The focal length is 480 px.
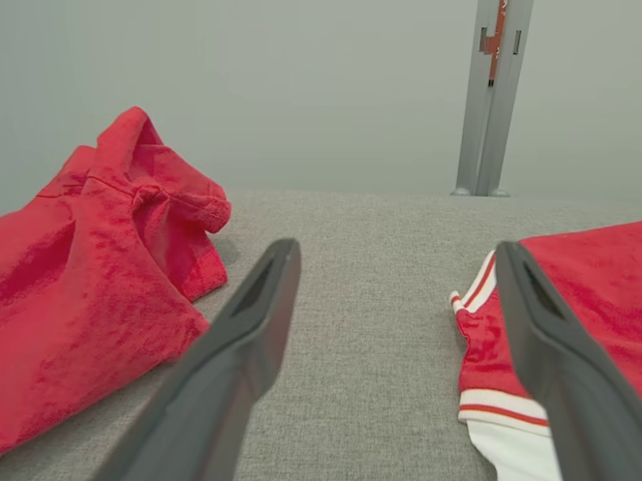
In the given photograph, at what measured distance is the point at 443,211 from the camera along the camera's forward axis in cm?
43.9

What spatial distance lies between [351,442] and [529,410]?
0.300 feet

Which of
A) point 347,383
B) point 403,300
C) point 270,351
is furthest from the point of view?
point 403,300

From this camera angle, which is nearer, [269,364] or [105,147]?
[269,364]

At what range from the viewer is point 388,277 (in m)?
0.342

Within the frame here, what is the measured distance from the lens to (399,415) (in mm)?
243

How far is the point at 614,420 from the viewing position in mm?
60

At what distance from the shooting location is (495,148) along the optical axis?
75.9cm

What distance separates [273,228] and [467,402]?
9.10 inches

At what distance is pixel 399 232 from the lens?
40.3 centimetres

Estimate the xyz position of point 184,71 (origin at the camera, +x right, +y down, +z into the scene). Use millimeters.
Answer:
(-204, -258, 742)

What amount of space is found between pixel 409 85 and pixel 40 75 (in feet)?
1.857

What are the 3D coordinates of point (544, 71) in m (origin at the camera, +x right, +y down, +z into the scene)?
(0.346, -0.263, 0.687)

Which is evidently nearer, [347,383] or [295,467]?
[295,467]

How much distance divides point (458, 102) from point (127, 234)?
23.89 inches

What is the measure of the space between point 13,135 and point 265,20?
0.461 m

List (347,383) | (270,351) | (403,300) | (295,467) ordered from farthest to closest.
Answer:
(403,300) > (347,383) > (295,467) > (270,351)

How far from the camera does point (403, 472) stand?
0.718 feet

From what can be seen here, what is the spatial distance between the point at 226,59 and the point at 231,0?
8.4 centimetres

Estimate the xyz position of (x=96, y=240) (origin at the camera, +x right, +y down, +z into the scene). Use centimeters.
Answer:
(-11.2, 0.0, 25.3)

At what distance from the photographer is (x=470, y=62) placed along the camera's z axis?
0.696 metres

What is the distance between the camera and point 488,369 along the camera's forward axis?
0.817ft

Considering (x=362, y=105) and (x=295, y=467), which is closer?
(x=295, y=467)
